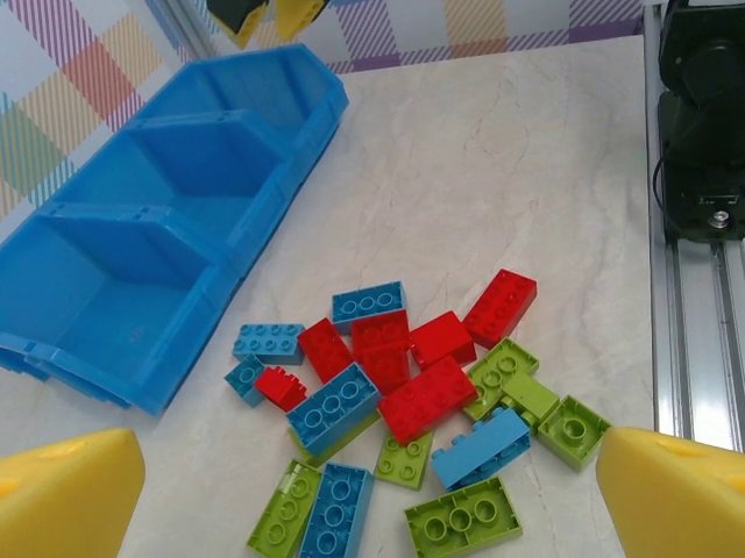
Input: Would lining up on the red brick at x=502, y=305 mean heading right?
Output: yes
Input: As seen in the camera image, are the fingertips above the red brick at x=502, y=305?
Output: no
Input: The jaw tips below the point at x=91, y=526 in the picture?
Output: no
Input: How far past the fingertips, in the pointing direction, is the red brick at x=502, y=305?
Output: 244 mm
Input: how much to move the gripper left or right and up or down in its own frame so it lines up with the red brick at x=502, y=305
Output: 106 mm to the right, 101 mm down
